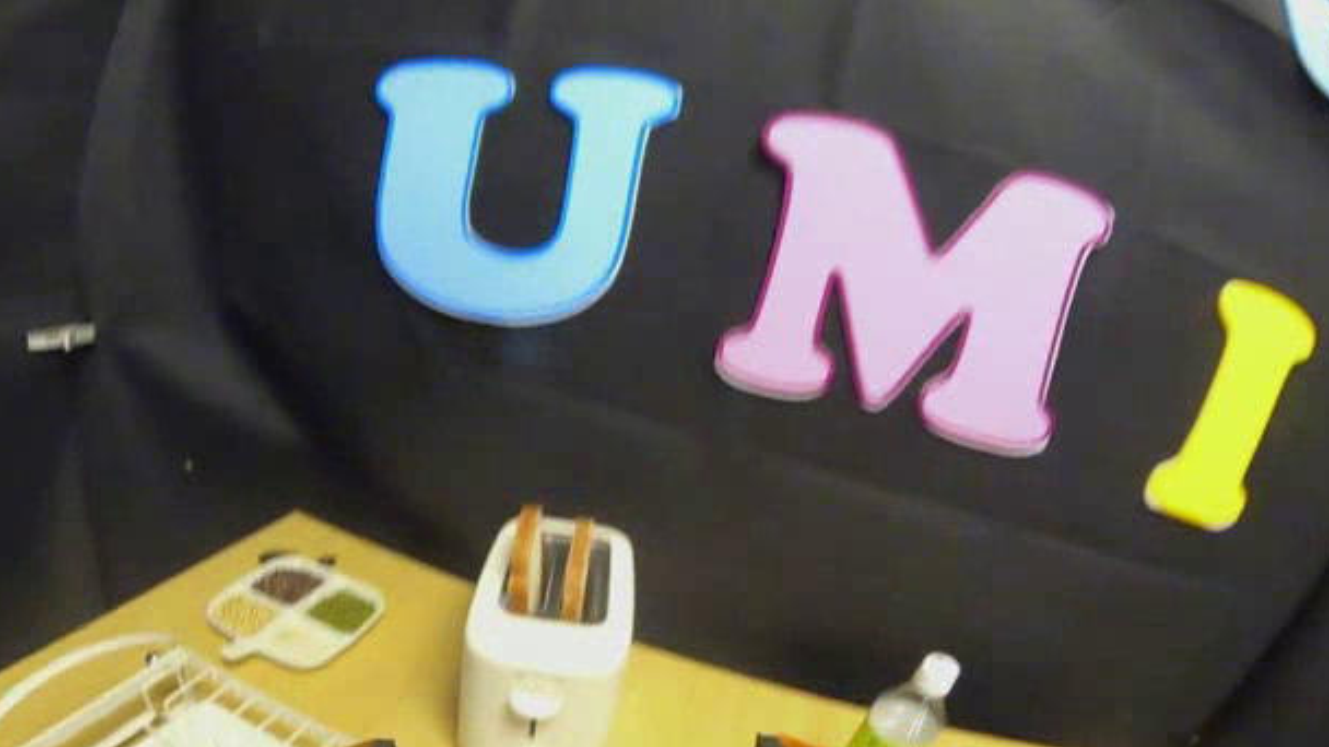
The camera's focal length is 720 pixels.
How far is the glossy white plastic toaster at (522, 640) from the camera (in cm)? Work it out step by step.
Real size ≈ 11.8 cm
Edge pixels: (464, 627), (626, 664)
Apparent size = sqrt((626 - 464)^2 + (664 - 627)^2) = 166 px
Distance = focal length * real size / apparent size = 720 * 11.8 / 166 = 51.2 cm
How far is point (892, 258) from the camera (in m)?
0.619
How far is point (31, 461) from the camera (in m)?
0.784
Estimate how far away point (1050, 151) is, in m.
0.536
